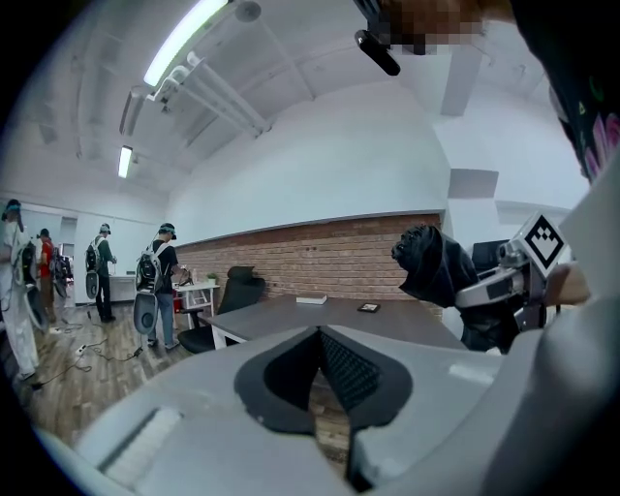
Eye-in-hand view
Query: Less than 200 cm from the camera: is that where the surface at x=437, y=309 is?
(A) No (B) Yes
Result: B
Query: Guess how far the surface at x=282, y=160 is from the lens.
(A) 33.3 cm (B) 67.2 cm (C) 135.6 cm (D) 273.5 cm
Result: C
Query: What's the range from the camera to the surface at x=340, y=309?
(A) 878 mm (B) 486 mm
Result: A
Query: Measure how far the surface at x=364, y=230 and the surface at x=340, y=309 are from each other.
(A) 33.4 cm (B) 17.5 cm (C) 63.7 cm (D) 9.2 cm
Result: C
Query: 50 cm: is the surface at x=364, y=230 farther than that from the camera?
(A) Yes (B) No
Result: A
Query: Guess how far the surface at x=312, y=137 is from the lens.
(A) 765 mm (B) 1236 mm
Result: B
